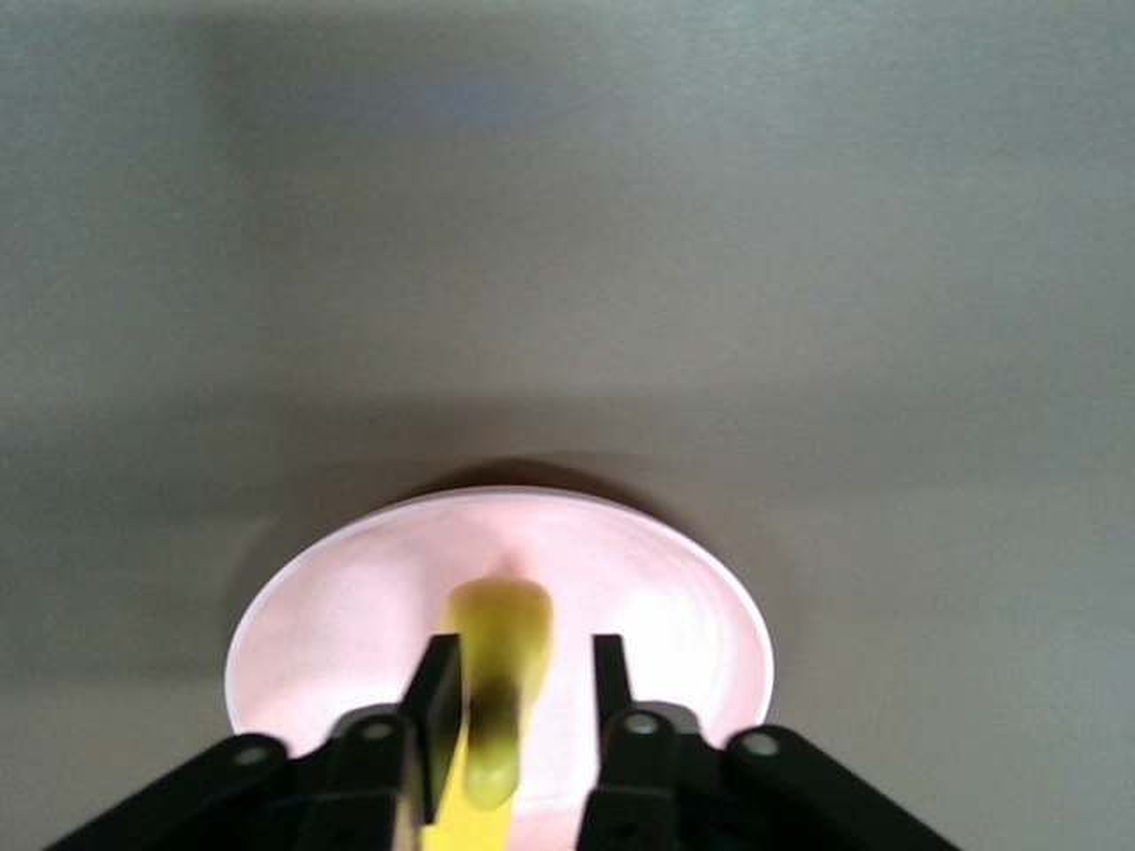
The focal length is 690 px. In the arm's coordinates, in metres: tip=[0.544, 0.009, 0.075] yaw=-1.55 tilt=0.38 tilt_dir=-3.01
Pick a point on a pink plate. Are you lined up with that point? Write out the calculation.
Pink plate: at (328, 642)
Where the gripper would land: (526, 600)
Offset right in the picture ≈ -0.074 m
Offset up in the picture ≈ -0.055 m
Picture right, in the arm's axes = (cos(yaw), sin(yaw)) = (cos(-1.55), sin(-1.55)) = (0.021, -1.000)
Picture up, in the arm's axes = (-sin(yaw), cos(yaw)) = (1.000, 0.021)
Move = offset right · picture right + offset up · picture up = -0.074 · (0.021, -1.000) + (-0.055) · (1.000, 0.021) = (-0.057, 0.073) m
New position = tip + move = (0.544, 0.009) + (-0.057, 0.073) = (0.487, 0.082) m
Length of the move = √((-0.057)² + 0.073²) = 0.093 m
Lined up (within 0.02 m)? 0.093 ≥ 0.02, so no
